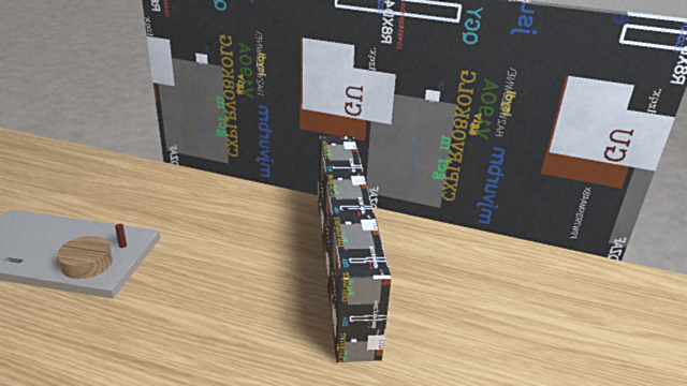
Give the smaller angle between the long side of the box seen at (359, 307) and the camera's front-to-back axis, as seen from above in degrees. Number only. 7
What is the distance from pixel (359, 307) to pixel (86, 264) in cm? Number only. 20.7
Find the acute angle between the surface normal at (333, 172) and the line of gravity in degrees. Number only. 0
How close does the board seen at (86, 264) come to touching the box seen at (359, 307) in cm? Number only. 13.5
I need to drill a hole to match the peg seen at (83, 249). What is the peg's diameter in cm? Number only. 3.6
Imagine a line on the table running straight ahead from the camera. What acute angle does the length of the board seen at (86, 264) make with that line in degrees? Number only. 82
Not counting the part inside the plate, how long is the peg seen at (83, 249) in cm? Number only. 1.3
